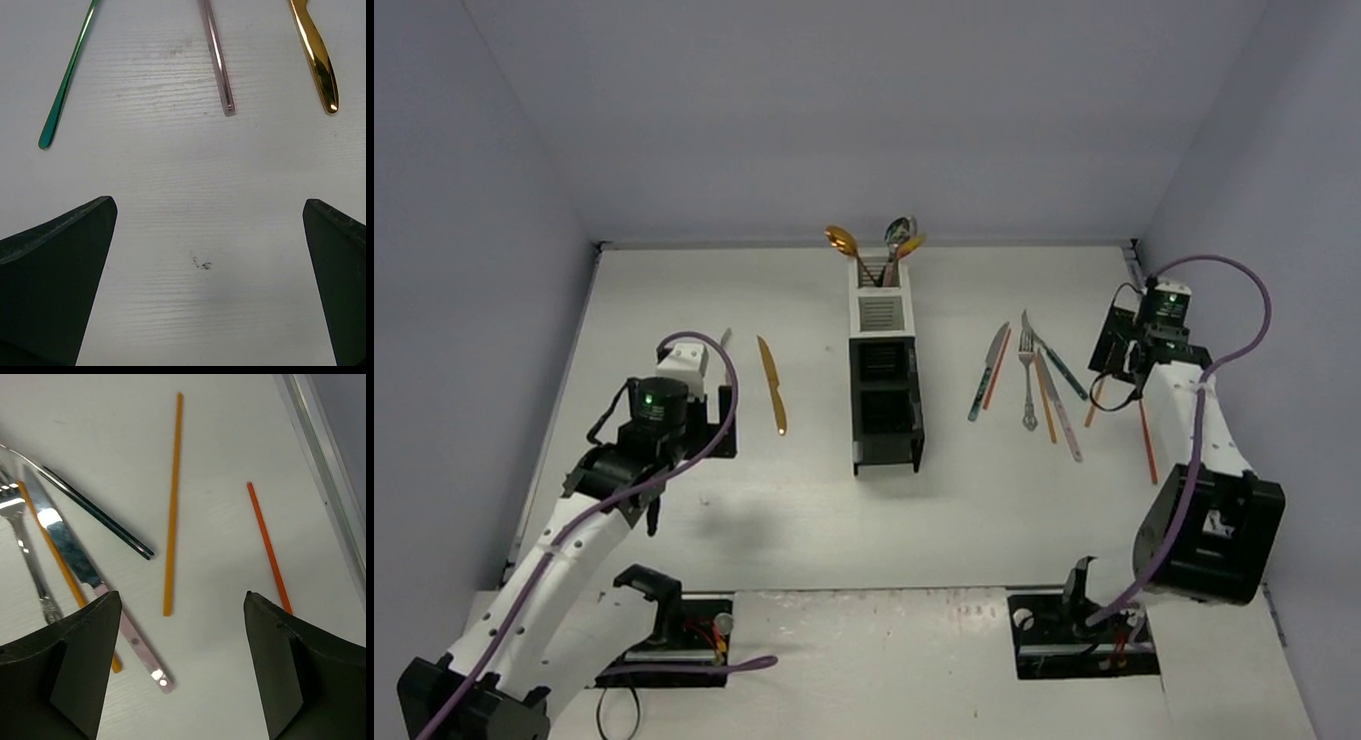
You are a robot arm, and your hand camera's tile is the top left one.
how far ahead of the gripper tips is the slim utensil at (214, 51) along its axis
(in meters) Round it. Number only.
0.17
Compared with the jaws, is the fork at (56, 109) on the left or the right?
left
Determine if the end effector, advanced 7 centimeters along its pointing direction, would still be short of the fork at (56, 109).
Yes.
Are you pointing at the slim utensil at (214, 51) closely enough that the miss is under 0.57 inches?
No.
